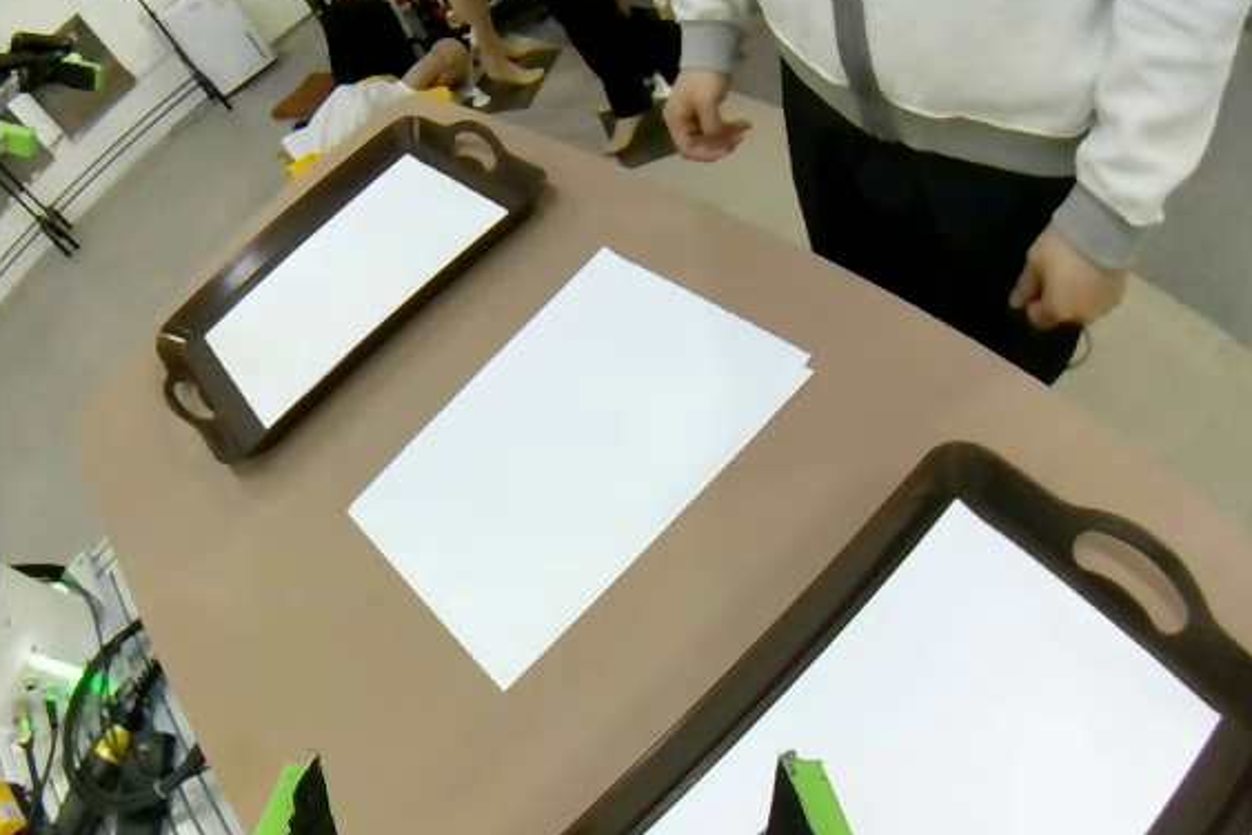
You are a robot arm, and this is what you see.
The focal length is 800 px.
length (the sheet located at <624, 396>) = 0.30 meters.
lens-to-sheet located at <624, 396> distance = 0.56 meters.
